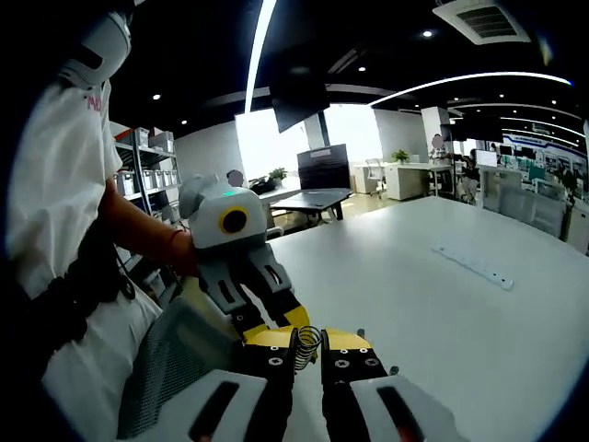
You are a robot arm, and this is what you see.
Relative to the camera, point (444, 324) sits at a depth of 26 cm.
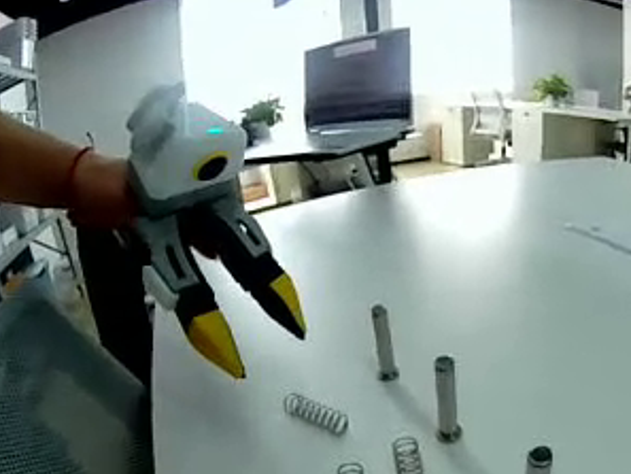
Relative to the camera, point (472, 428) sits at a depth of 25 cm.
